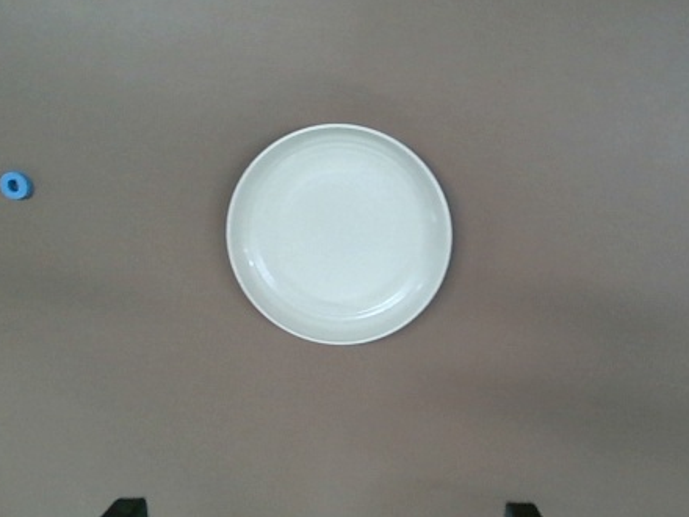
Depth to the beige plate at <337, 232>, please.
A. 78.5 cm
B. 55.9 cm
B

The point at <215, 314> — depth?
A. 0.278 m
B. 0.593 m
B

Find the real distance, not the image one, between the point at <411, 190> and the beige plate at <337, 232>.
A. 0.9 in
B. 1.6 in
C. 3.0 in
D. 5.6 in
C

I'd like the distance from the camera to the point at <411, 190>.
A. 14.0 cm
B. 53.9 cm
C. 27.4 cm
B

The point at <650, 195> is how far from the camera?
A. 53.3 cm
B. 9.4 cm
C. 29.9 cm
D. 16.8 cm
A

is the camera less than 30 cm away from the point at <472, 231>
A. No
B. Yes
A

